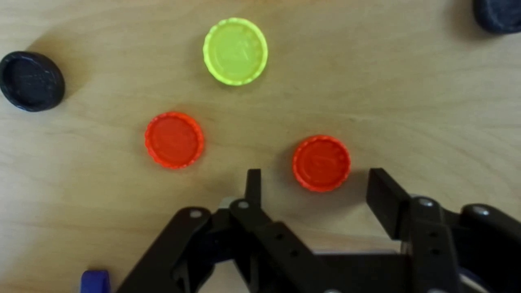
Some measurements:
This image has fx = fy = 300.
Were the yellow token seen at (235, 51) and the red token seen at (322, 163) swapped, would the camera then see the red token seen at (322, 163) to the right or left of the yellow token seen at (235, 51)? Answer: left
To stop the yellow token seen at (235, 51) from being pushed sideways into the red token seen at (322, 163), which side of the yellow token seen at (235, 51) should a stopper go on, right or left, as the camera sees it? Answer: right
